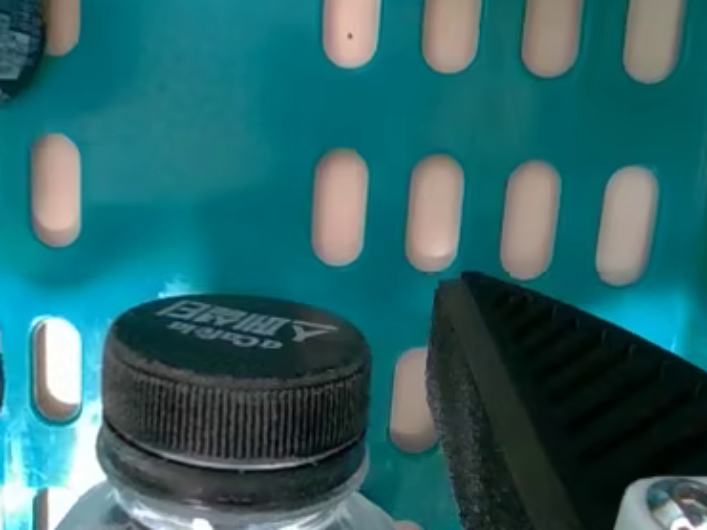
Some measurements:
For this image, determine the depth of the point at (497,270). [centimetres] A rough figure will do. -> 15cm
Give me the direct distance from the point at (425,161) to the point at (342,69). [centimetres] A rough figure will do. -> 2cm
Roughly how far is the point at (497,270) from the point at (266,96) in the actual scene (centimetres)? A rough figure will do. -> 6cm
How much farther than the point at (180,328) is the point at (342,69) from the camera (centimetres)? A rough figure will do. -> 3cm
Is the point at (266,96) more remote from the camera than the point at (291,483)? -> yes
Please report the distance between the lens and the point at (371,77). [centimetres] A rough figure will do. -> 14cm
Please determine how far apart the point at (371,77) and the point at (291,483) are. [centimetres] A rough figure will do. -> 8cm
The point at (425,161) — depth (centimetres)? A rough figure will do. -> 14cm
